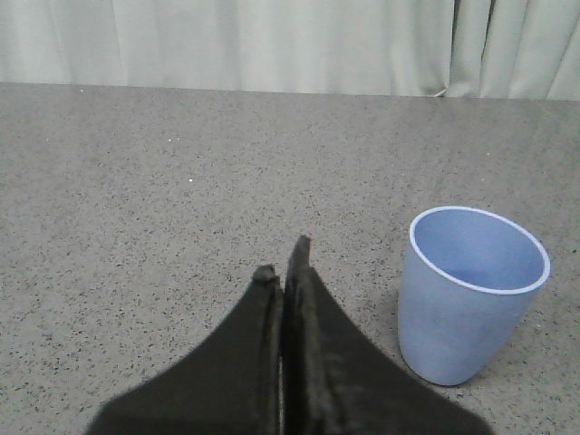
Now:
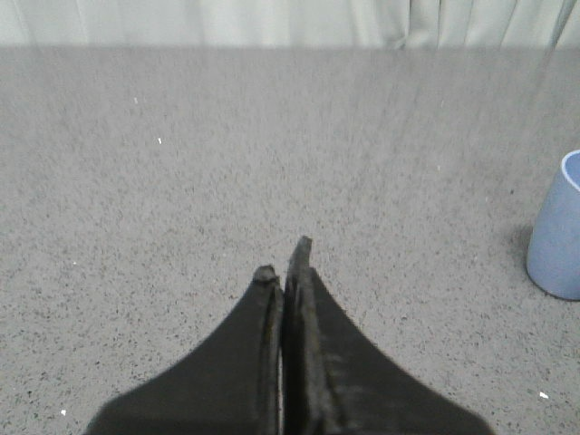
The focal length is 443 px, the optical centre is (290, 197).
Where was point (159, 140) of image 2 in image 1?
[191, 181]
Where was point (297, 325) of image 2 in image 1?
on the gripper
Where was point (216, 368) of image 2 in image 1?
on the gripper
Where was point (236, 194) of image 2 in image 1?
[268, 239]
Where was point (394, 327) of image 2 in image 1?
hidden
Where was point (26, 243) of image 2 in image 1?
[42, 282]
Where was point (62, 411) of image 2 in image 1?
out of view
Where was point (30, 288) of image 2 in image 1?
[40, 334]
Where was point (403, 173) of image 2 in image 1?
hidden
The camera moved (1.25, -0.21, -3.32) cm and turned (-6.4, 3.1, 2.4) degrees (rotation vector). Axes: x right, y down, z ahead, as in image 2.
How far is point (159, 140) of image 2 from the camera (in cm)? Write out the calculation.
In image 1: (191, 181)
Lens distortion: small
Corrected for the turn = (191, 181) rotated by (6.4, -3.1, -2.4) degrees = (163, 135)
Disparity in y = 135 - 140 = -5 px, too small to triangulate
Estimated depth ≈ 52.5 cm
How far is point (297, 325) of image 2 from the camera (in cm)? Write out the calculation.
In image 1: it moves with the camera, so can't triangulate
Estimated depth ≈ 9.2 cm
